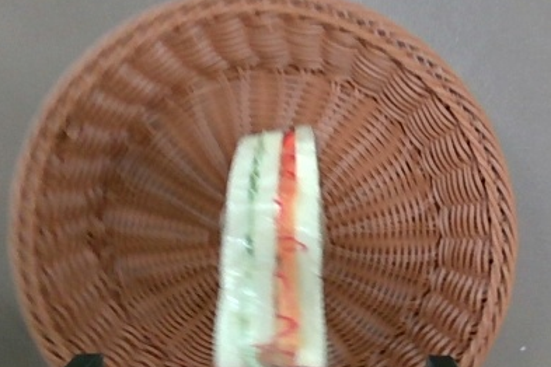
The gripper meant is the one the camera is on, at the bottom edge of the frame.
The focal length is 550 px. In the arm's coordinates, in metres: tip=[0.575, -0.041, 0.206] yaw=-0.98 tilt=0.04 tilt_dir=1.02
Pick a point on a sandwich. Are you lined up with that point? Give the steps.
Sandwich: pixel (269, 261)
Where the gripper would land: (285, 274)
Gap right in the image ≈ -0.007 m
Gap up in the image ≈ 0.005 m
Image right, in the arm's axes = (cos(yaw), sin(yaw)) = (cos(-0.98), sin(-0.98)) = (0.557, -0.830)
Image up, in the arm's axes = (-sin(yaw), cos(yaw)) = (0.830, 0.557)
Move = gap right · image right + gap up · image up = -0.007 · (0.557, -0.830) + 0.005 · (0.830, 0.557) = (0.000, 0.009) m
Target = tip + move = (0.575, -0.041) + (0.000, 0.009) = (0.575, -0.032) m
Distance to move = √(0.000² + 0.009²) = 0.009 m
Lined up (within 0.02 m)? 0.009 < 0.02, so yes
